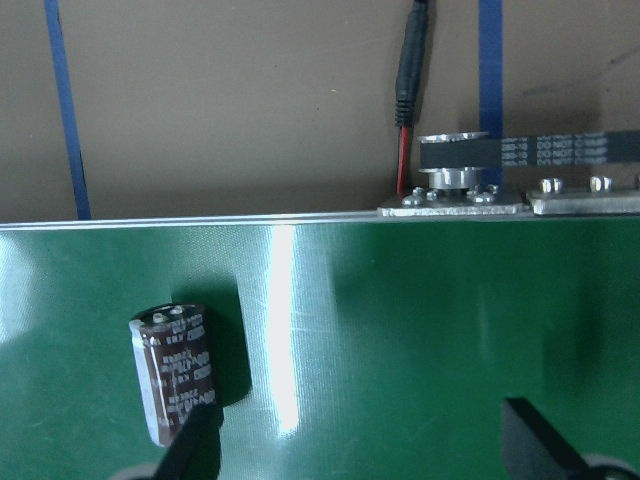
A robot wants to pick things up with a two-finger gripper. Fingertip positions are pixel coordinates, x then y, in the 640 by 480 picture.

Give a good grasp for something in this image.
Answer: [[168, 289], [209, 432]]

